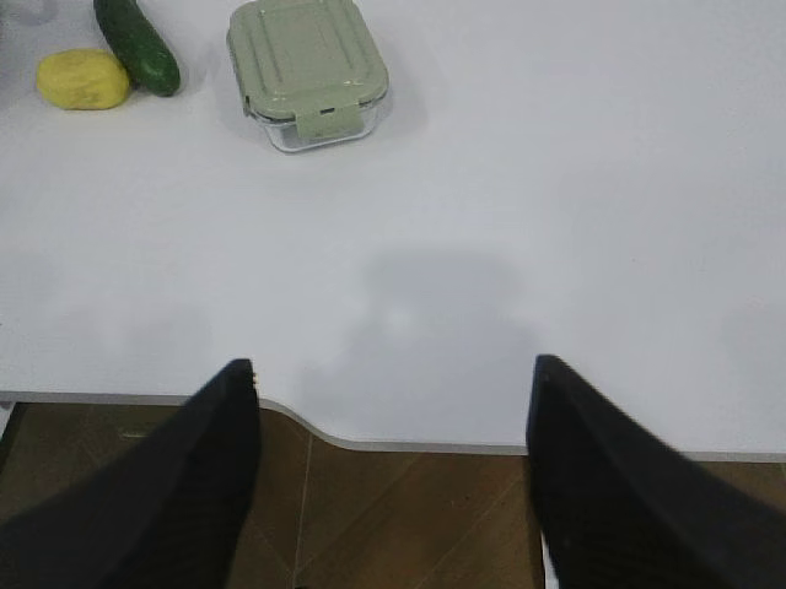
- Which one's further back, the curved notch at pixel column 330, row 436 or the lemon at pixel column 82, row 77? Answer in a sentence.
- Measured from the camera, the farther of the curved notch at pixel column 330, row 436 and the lemon at pixel column 82, row 77 is the lemon.
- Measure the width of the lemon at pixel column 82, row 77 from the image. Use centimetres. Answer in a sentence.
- The lemon at pixel column 82, row 77 measures 5 cm across.
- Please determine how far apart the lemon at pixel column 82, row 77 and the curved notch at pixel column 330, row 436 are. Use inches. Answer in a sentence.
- Measured point to point, the lemon at pixel column 82, row 77 and the curved notch at pixel column 330, row 436 are 14 in apart.
